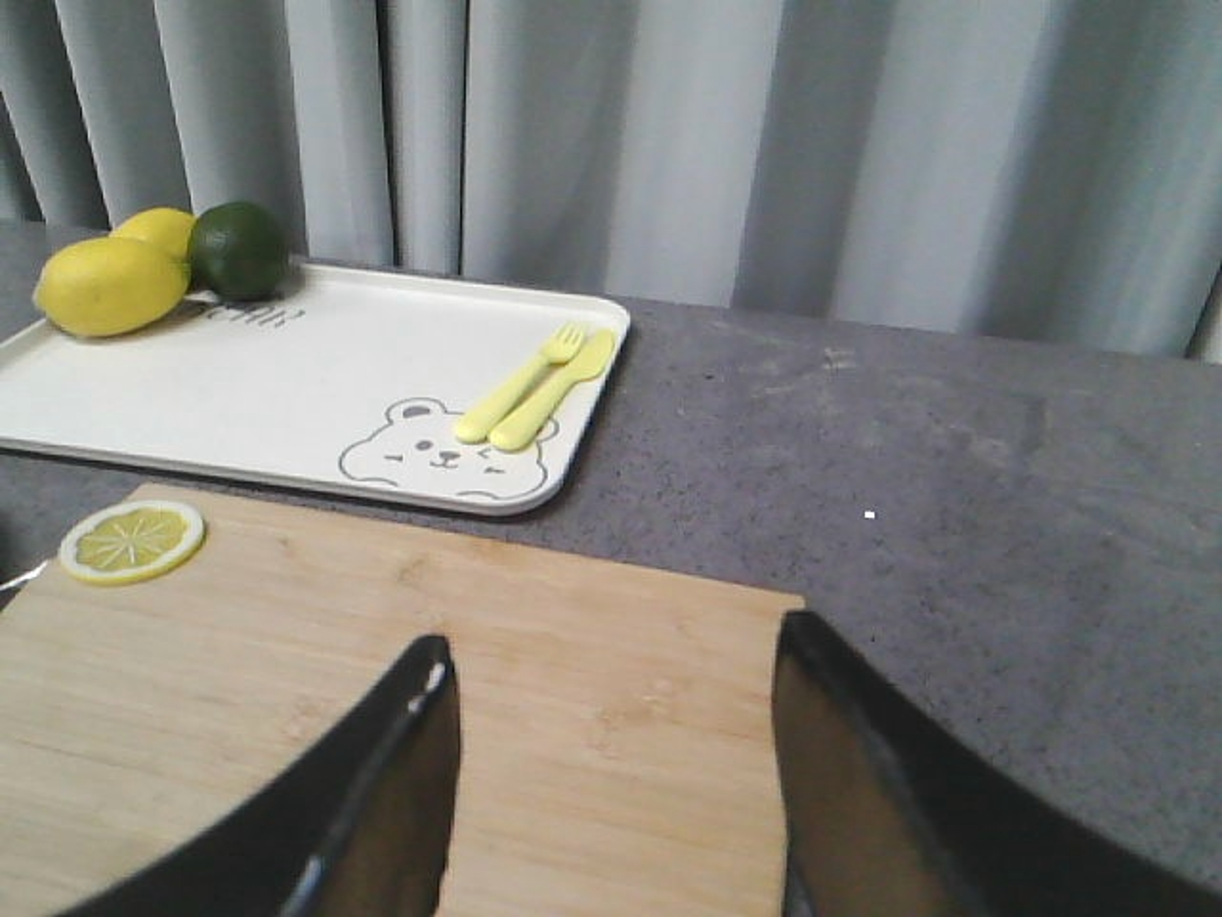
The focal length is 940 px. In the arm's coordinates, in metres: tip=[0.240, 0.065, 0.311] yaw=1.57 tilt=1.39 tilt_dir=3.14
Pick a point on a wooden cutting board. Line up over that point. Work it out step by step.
Wooden cutting board: at (617, 784)
Where the gripper would land: below the picture
Error right in the picture ≈ -0.001 m
Error up in the picture ≈ 0.137 m
Picture right, in the arm's axes = (cos(yaw), sin(yaw)) = (cos(1.57), sin(1.57)) = (0.001, 1.000)
Picture up, in the arm's axes = (-sin(yaw), cos(yaw)) = (-1.000, 0.001)
Move = error right × picture right + error up × picture up = -0.001 × (0.001, 1.000) + 0.137 × (-1.000, 0.001) = (-0.137, -0.001) m
Goal = tip + move = (0.240, 0.065) + (-0.137, -0.001) = (0.103, 0.064) m
Distance to move = √((-0.137)² + (-0.001)²) = 0.137 m
Already lined up (within 0.02 m)? 0.137 ≥ 0.02, so no
